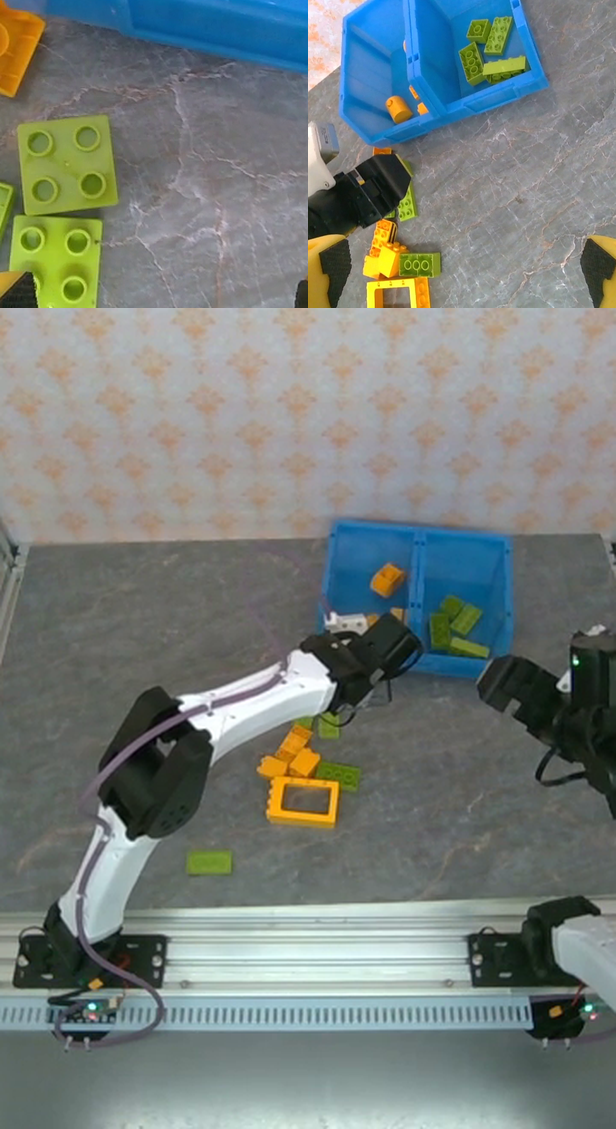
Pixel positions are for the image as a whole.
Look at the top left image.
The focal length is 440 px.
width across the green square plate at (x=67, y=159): 3.2 centimeters.
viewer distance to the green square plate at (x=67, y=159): 15.0 centimeters.
